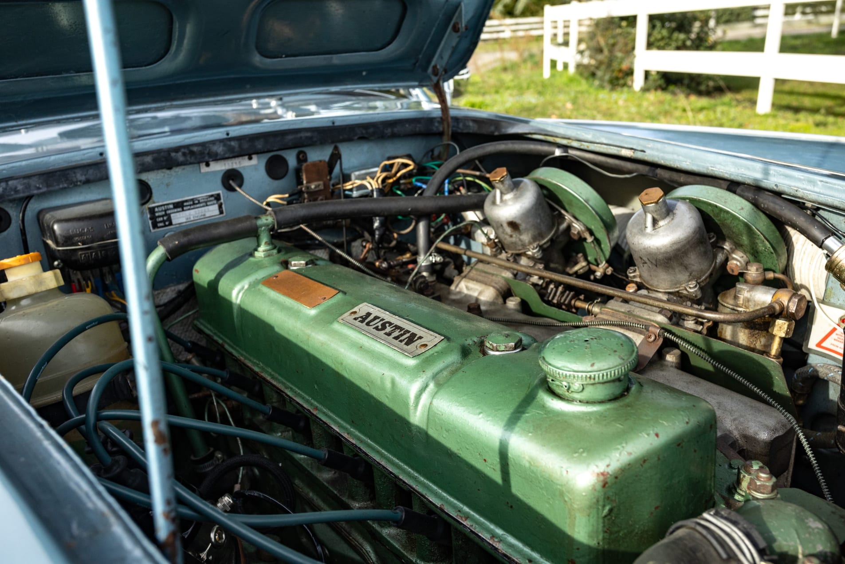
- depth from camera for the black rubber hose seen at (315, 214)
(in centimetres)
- Estimated at 87.7 cm.
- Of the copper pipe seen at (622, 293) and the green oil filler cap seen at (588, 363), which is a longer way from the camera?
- The copper pipe, it's more distant.
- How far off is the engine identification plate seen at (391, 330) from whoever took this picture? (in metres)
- I'd estimate 0.737 m.
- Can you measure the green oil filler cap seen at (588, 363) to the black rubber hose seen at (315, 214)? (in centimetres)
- Just about 35.3 cm.
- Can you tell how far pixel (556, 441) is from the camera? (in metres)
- It's 0.607 m away.
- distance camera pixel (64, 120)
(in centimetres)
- It's roughly 98.1 cm from the lens.
